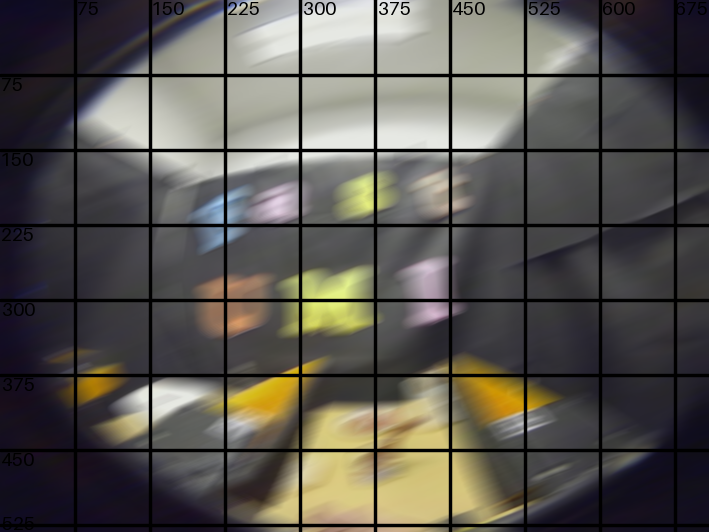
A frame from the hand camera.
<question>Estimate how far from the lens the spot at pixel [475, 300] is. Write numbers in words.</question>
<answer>Ninety-eight centimetres</answer>
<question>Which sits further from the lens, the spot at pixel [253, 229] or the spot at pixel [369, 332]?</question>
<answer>The spot at pixel [253, 229]</answer>
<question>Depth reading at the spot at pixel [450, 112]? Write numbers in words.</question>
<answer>One hundred eighty-nine centimetres</answer>
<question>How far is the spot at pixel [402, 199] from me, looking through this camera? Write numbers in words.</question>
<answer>One hundred twenty-one centimetres</answer>
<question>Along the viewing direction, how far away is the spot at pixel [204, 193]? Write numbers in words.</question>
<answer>One hundred twenty-seven centimetres</answer>
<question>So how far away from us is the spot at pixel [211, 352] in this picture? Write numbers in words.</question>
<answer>Ninety-nine centimetres</answer>
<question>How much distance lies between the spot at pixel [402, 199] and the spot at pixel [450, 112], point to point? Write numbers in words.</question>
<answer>One hundred seventy-eight centimetres</answer>
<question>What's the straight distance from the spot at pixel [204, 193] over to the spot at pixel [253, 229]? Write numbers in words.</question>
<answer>Fifty-six centimetres</answer>
